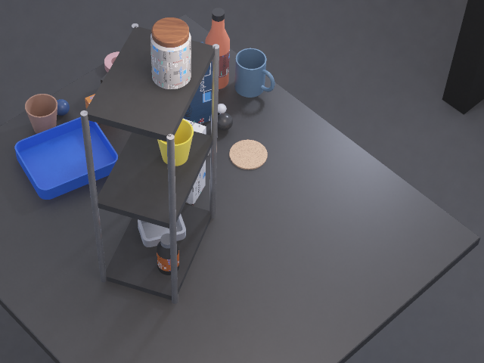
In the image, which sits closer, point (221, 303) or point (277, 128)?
point (221, 303)

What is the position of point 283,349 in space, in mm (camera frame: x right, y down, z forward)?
(87, 349, 2223)

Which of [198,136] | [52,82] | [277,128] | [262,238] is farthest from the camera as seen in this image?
[52,82]

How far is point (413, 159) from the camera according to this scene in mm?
3588

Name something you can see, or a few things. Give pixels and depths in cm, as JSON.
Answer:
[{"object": "coaster", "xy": [248, 154], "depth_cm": 255.0}]

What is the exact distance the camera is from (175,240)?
2.106 m

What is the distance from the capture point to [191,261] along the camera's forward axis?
7.699ft

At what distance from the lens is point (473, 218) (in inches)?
135.38

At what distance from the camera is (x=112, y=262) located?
2326 mm

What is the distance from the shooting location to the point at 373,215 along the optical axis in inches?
96.54

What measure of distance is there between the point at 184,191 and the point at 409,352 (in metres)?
1.255

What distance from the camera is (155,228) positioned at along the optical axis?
2384mm

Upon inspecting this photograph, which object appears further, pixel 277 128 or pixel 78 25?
pixel 78 25

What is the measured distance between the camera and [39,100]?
2.561 m

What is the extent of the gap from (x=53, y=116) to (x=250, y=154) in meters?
0.476

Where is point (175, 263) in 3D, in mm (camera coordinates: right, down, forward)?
(-134, 167, 2169)

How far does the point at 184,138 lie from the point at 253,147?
417 mm

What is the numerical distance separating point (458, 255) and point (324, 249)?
11.81 inches
